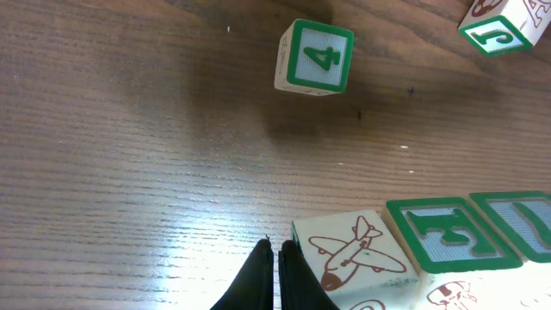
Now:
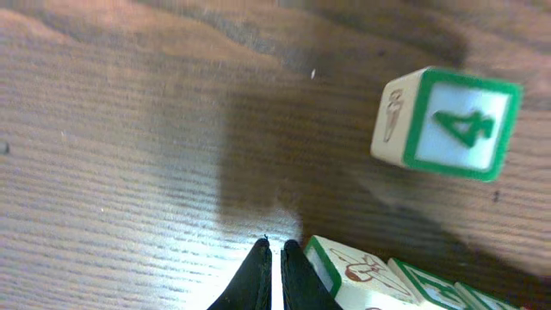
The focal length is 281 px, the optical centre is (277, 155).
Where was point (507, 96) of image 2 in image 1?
[346, 38]
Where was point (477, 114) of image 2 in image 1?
[329, 49]
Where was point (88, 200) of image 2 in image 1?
[45, 134]
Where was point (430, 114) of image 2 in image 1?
[301, 50]
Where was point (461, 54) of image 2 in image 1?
[329, 17]
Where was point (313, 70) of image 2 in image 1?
[228, 26]
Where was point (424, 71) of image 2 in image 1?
[296, 20]
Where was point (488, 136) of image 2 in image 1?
[337, 63]
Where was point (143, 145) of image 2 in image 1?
[94, 85]
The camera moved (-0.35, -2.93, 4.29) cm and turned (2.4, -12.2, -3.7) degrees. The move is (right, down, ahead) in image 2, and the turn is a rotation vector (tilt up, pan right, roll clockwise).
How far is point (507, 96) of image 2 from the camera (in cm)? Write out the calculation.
Match in image 1: (346, 38)
Lens distortion: small
Without the rotation = (346, 38) rotated by (-2.4, 12.2, 3.7) degrees = (420, 50)
Parallax in x = 420 - 507 = -87 px
Pixels from centre = 420 - 277 = 143 px
Depth = (focal length * move right - pixels from centre * move ahead) / parallax = (281 * (-0.35) - 143 * 4.29) / (-87) = (-98.35 - 613.47) / (-87) = -711.82 / (-87) = 8.2 cm
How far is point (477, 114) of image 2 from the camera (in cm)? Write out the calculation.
Match in image 1: (329, 49)
Lens distortion: small
Without the rotation = (329, 49) rotated by (-2.4, 12.2, 3.7) degrees = (400, 61)
Parallax in x = 400 - 477 = -77 px
Pixels from centre = 400 - 277 = 123 px
Depth = (focal length * move right - pixels from centre * move ahead) / parallax = (281 * (-0.35) - 123 * 4.29) / (-77) = (-98.35 - 527.67) / (-77) = -626.02 / (-77) = 8.1 cm
